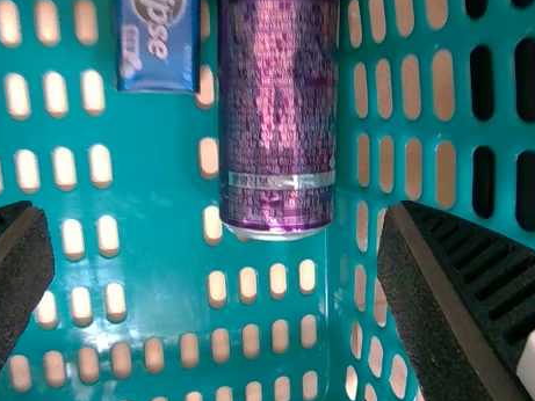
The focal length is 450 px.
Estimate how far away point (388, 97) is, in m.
0.202
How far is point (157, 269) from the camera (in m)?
0.250
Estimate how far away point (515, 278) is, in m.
0.084
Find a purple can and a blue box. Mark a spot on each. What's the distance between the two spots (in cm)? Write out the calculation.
Purple can: at (279, 112), depth ≈ 19.6 cm
Blue box: at (158, 8), depth ≈ 20.9 cm
Gap in the image plane ≈ 7.4 cm
Depth gap = 20.9 - 19.6 = 1.3 cm
Total distance = √(gap in the image plane² + depth gap²) = √(7.4² + 1.3²) = 7.5 cm
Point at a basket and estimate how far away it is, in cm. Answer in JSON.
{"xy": [156, 141], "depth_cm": 24.0}
